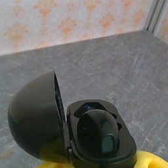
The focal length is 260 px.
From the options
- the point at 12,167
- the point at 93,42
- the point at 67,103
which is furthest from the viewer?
the point at 93,42

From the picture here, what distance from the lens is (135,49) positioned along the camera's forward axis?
0.752 metres

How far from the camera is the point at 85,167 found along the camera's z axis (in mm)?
77

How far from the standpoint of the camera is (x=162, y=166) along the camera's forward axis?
0.255 feet

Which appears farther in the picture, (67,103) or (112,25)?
(112,25)

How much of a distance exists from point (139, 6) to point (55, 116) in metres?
0.825

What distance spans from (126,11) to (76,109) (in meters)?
0.759

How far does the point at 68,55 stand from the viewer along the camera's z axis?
0.661m

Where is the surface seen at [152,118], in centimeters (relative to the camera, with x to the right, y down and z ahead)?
(14.2, 7.2, 53.7)

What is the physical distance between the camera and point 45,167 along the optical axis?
7.8 cm

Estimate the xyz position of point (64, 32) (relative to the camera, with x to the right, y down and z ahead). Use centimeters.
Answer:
(-5.2, -14.0, 71.4)

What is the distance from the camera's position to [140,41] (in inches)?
31.43

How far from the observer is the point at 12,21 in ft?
1.980

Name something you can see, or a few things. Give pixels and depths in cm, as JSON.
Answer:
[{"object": "black case", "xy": [99, 145], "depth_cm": 7.7}]

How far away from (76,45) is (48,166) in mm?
638

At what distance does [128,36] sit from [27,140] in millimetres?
771

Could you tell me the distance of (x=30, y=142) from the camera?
0.073 metres

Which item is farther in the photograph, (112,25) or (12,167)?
(112,25)
